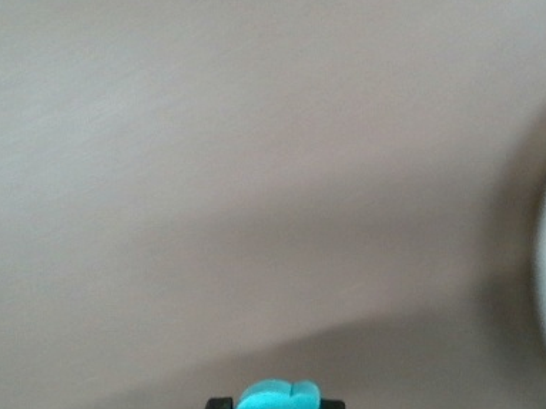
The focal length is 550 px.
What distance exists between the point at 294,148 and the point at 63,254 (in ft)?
0.339

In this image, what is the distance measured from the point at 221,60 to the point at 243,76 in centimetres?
1.0

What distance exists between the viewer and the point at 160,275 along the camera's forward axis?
23.2 cm

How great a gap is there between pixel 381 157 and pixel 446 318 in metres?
0.078

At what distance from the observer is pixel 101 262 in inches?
9.07

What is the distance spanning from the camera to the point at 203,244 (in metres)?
0.232

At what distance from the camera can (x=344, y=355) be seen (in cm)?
23.9

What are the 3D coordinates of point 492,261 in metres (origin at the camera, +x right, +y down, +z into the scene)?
(0.098, 0.025, 0.239)

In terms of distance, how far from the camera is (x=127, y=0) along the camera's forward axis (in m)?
0.225

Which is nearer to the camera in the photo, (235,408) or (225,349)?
(235,408)

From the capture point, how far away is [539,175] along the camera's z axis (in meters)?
0.238

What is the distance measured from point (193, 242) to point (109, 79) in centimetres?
7.3

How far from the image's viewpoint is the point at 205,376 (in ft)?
0.774

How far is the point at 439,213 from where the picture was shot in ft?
0.777

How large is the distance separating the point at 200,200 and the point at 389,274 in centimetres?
8.7

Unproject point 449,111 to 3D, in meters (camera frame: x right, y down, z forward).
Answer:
(0.076, -0.040, 0.234)

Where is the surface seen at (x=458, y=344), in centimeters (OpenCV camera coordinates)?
(8.4, 6.3, 24.1)

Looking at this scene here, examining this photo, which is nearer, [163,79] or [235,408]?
[235,408]

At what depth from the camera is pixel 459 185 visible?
236 millimetres

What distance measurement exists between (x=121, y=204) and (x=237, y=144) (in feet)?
0.173
